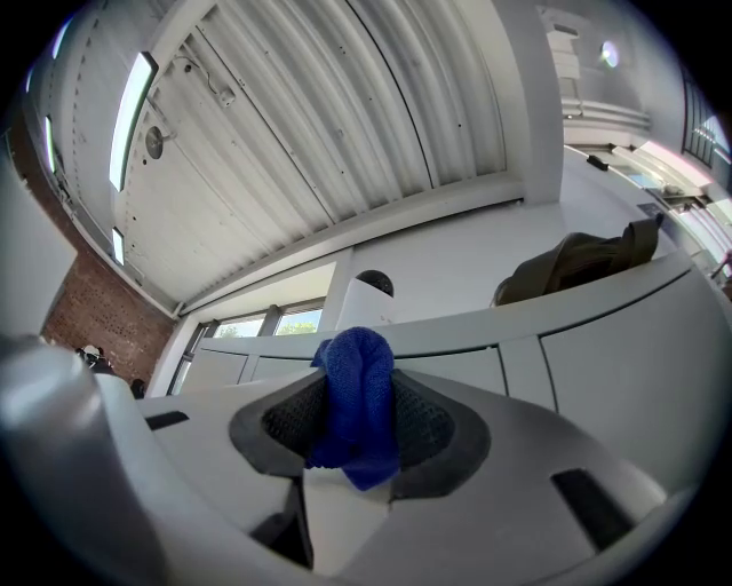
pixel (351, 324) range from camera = 7in.
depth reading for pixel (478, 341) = 4in.
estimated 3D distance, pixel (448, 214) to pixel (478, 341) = 39in.
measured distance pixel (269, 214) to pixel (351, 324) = 55in.
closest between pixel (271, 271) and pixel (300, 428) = Pixel (300, 428).
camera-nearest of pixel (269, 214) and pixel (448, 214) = Pixel (448, 214).
